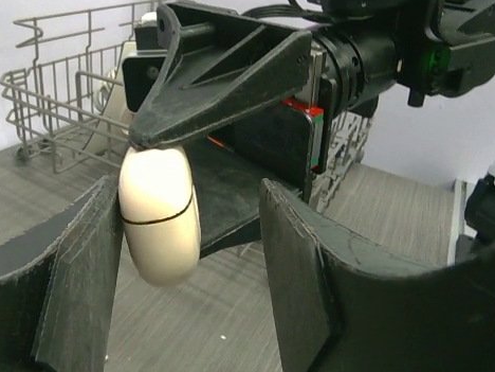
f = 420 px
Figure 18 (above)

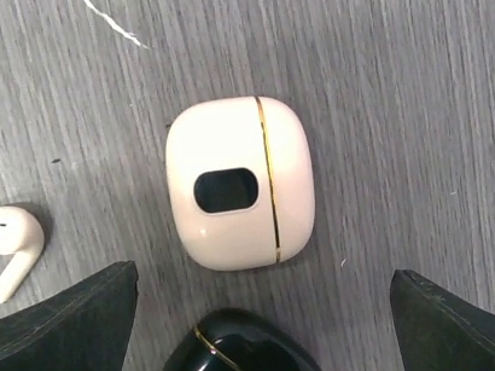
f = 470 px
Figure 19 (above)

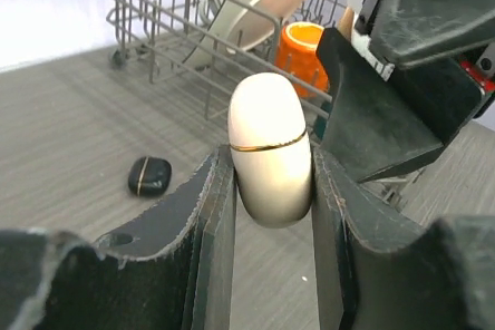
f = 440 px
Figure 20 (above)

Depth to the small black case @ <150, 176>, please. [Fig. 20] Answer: 478 mm.
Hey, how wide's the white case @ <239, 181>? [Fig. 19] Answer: 43 mm.
